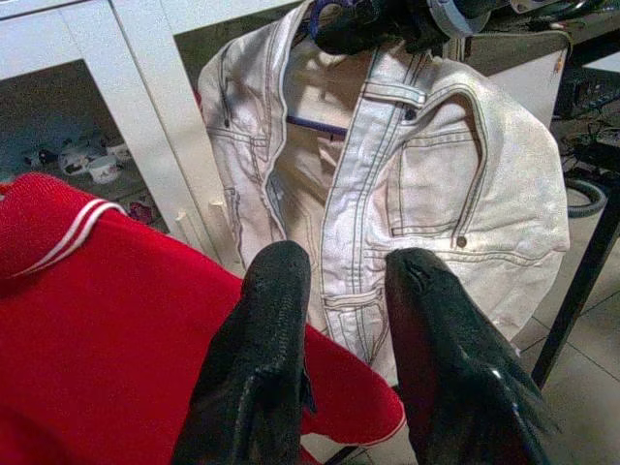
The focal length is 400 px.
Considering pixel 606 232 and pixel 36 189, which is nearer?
pixel 36 189

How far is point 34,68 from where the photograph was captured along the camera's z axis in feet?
1.71

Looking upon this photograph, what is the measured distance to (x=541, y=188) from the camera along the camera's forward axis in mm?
306

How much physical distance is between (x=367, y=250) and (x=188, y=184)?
0.48 meters

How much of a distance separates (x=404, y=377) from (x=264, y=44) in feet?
1.08

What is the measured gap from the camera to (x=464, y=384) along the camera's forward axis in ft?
0.20

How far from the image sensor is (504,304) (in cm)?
36.3

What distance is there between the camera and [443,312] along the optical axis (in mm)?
69

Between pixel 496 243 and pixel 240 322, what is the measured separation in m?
0.29

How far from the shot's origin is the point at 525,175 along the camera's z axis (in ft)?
0.99

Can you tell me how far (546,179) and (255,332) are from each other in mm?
310

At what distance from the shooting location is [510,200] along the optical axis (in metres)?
0.31

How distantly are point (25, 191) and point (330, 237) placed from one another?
210 mm

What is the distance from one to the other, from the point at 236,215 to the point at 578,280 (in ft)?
1.81

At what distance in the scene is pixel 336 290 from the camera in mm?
345

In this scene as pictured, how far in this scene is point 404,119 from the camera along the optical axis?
291 millimetres

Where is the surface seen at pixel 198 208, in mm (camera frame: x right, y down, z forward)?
(-219, -45, 740)

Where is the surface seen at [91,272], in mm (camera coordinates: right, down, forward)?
(-108, 19, 190)

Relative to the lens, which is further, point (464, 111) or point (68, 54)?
point (68, 54)

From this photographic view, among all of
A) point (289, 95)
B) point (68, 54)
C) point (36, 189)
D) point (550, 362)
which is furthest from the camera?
point (550, 362)

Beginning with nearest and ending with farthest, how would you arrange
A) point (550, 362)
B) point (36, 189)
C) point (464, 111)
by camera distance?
point (36, 189) → point (464, 111) → point (550, 362)

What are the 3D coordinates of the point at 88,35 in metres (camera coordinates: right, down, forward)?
(-0.304, -0.266, 0.526)

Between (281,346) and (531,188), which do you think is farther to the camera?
(531,188)
